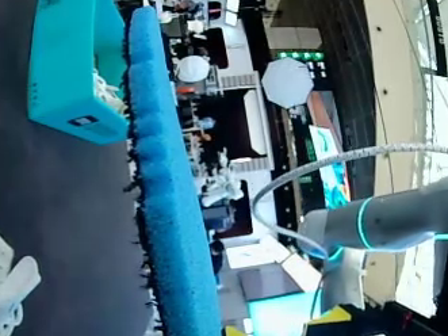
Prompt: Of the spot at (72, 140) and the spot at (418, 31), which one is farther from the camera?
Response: The spot at (418, 31)

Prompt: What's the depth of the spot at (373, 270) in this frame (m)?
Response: 5.49 metres

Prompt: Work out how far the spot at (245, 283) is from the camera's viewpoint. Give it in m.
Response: 6.14 metres

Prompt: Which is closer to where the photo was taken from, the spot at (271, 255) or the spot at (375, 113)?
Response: The spot at (375, 113)

